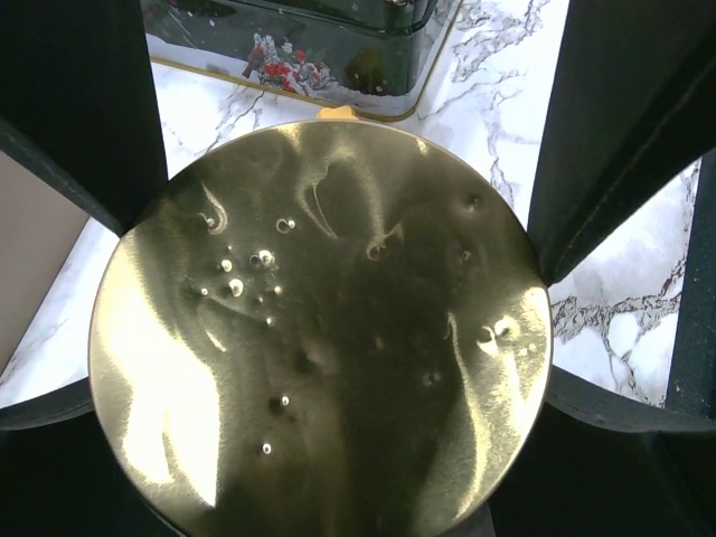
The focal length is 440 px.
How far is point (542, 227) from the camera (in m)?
0.073
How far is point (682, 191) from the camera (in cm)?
18.3
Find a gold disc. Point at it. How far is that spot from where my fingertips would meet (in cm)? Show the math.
Where the fingertips would meet: at (342, 329), depth: about 14.9 cm
Gold disc: at (321, 336), depth: about 7.6 cm
Ahead = object depth - fingertip depth = 7.6 - 14.9 = -7.3 cm
Right of the fingertips: about 0.0 cm
Down from the fingertips: about -0.8 cm
Distance = sqrt(ahead^2 + right^2 + down^2) = sqrt((-7.3)^2 + 0.0^2 + (-0.8)^2) = 7.3 cm
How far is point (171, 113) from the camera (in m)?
0.204
